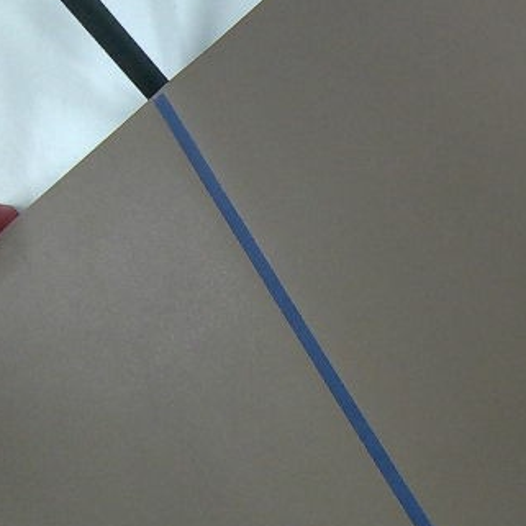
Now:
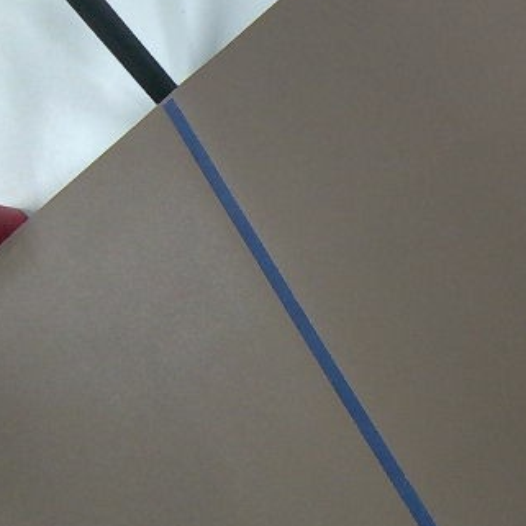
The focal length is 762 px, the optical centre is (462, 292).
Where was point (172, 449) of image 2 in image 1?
[165, 448]
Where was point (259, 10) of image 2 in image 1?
[251, 5]
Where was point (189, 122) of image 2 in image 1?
[180, 117]
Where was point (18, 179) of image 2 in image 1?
[9, 175]
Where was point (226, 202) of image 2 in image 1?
[218, 198]
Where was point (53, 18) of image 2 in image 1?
[43, 14]
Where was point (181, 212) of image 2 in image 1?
[172, 208]
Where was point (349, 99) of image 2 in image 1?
[342, 93]
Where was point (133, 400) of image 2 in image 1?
[125, 398]
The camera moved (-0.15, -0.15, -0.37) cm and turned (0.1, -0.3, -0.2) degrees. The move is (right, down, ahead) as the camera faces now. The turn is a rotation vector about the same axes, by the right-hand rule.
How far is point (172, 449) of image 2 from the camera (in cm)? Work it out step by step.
Match in image 1: (165, 448)
Lens distortion: small
With the camera's turn undone = (165, 448) rotated by (-0.1, 0.3, 0.2) degrees = (169, 448)
Shift in x = 169 - 172 = -3 px, too small to triangulate
Depth by eye ~ 52.1 cm
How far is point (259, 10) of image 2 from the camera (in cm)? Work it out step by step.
Match in image 1: (251, 5)
Lens distortion: small
With the camera's turn undone = (251, 5) rotated by (-0.1, 0.3, 0.2) degrees = (256, 6)
Shift in y = 6 - 10 = -4 px, too small to triangulate
Depth by eye ~ 63.6 cm
